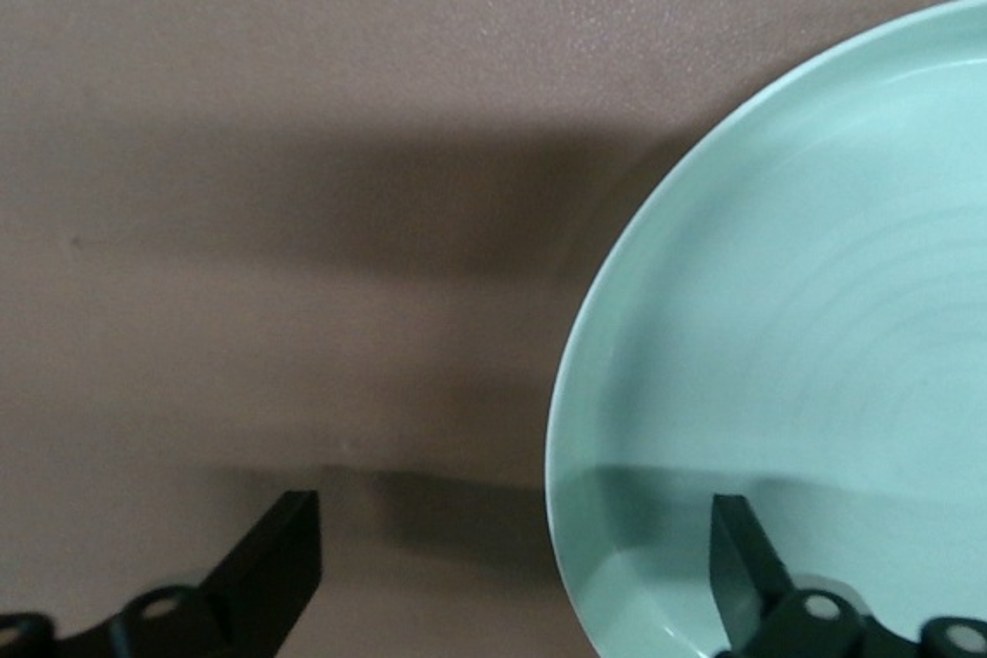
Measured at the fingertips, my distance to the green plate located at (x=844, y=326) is 88mm.
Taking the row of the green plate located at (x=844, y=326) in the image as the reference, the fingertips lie below it.
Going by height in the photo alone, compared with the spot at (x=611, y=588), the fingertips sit higher.
